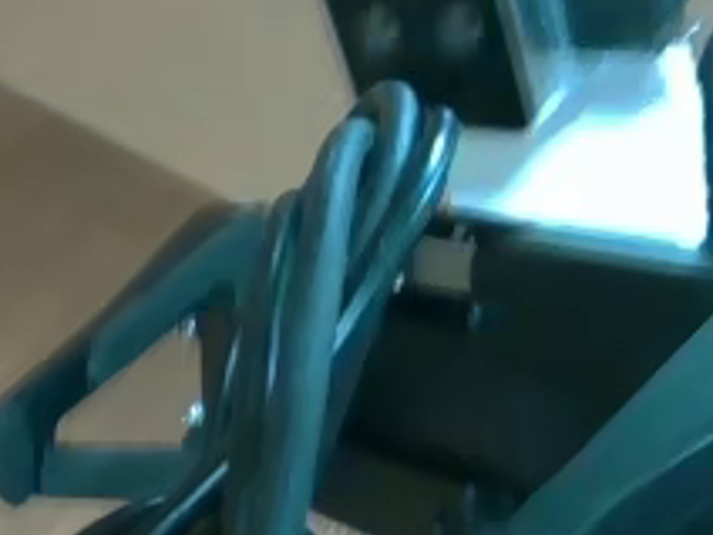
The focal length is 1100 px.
<question>Where along the depth axis is pixel (559, 267), counting from the camera?</question>
<answer>Pixel (559, 267) sits about 184 millimeters away.</answer>
<question>From the camera, how far is pixel (596, 371)?</question>
<answer>Approximately 186 millimeters.</answer>
<question>Of pixel (445, 89) and pixel (105, 247), which sits deeper in the scene?</question>
<answer>Pixel (105, 247) lies farther out.</answer>
<question>Q: distance between pixel (105, 247) and pixel (274, 21)?</question>
<answer>roughly 221 millimeters</answer>
<question>I need to know if pixel (657, 533) is closer than 70 millimeters to the camera.</question>
<answer>no</answer>
<question>Is pixel (274, 21) or is pixel (176, 317) the farther one from the camera?</question>
<answer>The farther one is pixel (274, 21).</answer>
<question>In three-dimensional space, how far apart are pixel (445, 89) and pixel (596, 371)?</question>
<answer>It's about 56 millimeters.</answer>
